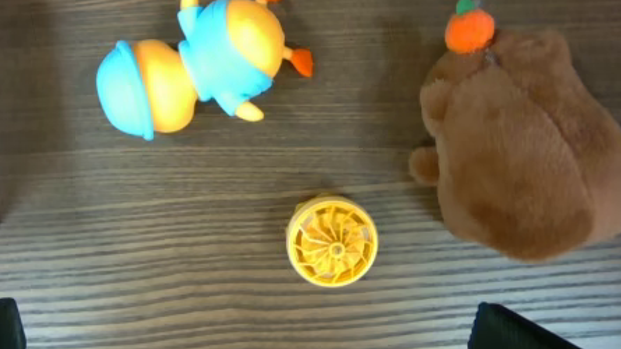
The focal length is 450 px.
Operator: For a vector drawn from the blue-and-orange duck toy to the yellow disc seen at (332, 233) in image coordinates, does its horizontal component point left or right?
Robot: right
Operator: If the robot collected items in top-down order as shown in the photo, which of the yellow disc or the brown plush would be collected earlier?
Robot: the brown plush
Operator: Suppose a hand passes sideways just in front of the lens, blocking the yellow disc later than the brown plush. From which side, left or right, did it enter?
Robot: right
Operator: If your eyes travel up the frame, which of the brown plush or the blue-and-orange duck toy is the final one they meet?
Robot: the blue-and-orange duck toy
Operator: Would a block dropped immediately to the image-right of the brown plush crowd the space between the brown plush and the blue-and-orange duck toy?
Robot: no
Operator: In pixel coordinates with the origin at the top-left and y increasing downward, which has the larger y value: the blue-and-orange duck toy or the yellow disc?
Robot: the yellow disc
